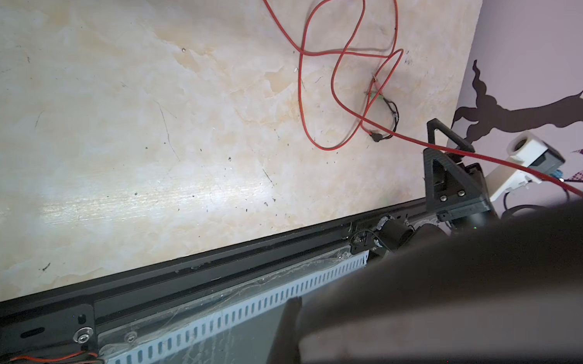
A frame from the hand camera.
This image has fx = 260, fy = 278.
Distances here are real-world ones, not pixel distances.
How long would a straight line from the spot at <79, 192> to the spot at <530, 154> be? 492 mm
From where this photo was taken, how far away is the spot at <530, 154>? 294 mm
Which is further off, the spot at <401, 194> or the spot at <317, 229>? the spot at <401, 194>
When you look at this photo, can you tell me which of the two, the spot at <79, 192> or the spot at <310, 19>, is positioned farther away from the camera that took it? the spot at <310, 19>
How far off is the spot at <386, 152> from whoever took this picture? 528 mm
